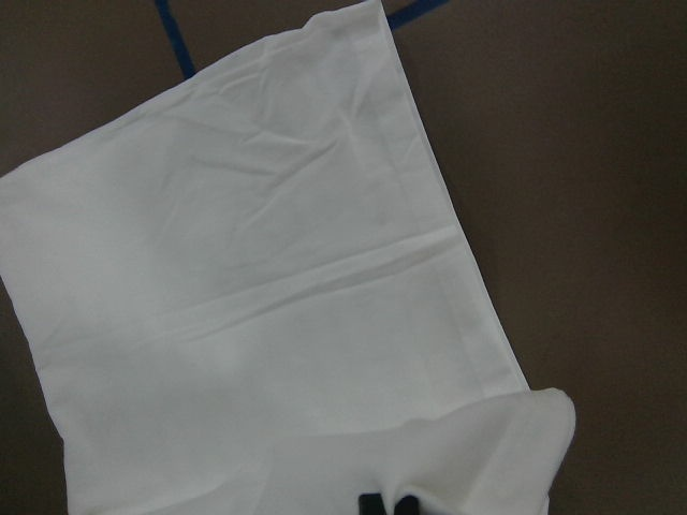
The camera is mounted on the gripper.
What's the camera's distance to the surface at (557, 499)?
30.4 centimetres.
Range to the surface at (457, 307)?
31.2 centimetres.
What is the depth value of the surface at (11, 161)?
39.2 centimetres.
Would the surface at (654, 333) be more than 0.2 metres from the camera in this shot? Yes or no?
Yes.
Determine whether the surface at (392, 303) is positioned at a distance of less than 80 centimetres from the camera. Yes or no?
Yes.
